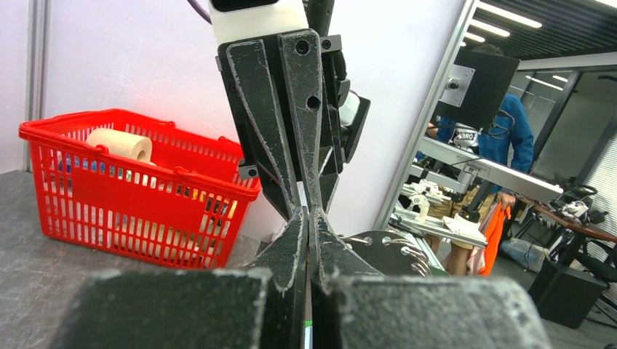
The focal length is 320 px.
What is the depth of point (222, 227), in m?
0.634
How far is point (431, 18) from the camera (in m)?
0.782
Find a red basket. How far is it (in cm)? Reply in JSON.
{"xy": [157, 214], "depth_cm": 62.2}
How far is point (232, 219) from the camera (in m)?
0.628
